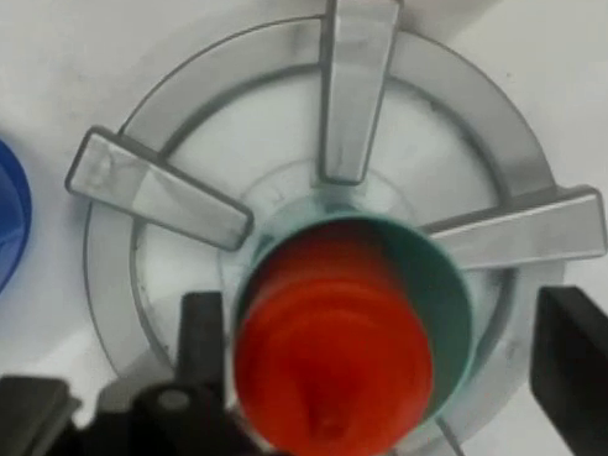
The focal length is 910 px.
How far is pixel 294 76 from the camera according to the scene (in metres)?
0.243

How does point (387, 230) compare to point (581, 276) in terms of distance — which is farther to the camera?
point (581, 276)

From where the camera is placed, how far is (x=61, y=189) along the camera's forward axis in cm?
24.9

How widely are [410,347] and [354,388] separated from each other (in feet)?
0.037

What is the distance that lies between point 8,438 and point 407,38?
0.539 feet

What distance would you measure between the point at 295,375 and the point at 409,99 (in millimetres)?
121

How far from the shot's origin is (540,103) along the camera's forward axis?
0.832 feet

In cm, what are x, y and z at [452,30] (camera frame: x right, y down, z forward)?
(4.0, -5.3, 25.0)

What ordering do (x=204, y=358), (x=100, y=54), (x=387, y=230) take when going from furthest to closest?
1. (x=100, y=54)
2. (x=387, y=230)
3. (x=204, y=358)

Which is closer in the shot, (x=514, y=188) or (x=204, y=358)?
(x=204, y=358)

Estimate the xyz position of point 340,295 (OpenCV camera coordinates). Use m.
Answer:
(0.006, 0.011, 0.144)

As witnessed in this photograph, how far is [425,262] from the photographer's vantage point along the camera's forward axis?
173mm

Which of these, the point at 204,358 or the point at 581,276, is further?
the point at 581,276

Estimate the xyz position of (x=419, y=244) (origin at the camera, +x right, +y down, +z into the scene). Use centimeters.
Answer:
(2.1, 0.3, 17.3)

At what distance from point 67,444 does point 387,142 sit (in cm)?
15.3

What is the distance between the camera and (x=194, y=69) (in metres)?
0.240

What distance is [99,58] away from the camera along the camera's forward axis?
24.5 centimetres

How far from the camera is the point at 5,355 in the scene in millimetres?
255

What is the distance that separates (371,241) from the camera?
0.560 feet

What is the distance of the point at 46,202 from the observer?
0.249 metres

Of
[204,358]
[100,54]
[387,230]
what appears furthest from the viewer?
[100,54]

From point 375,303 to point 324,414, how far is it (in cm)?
1.9

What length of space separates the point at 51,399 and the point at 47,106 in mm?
147
